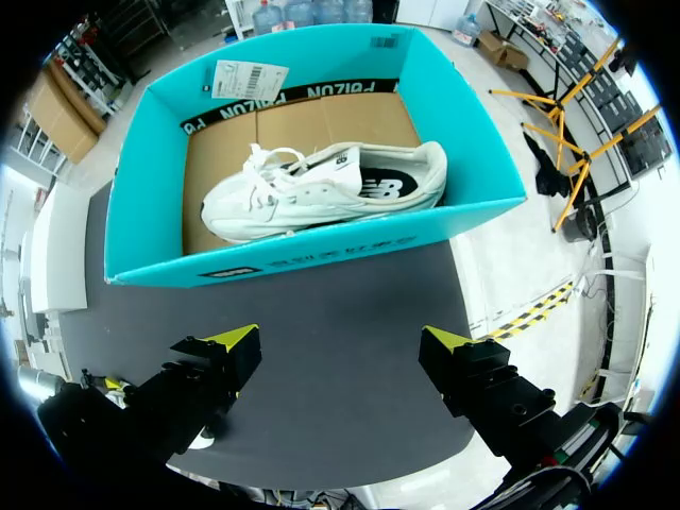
In this image, the depth of the surface at (528, 296) is roughly 103.5 centimetres.
Comparing the surface at (377, 396) and the surface at (315, 137), the smaller distance from the camera belongs to the surface at (377, 396).
Between the surface at (321, 62) and the surface at (193, 156), the one lying at greater depth is the surface at (193, 156).
The photo places the surface at (411, 282) at a depth of 28.5 centimetres.
From the lens, the surface at (368, 261) is about 28.9 centimetres away.
The distance of the surface at (193, 156) from the surface at (411, 282) is about 40.2 centimetres.
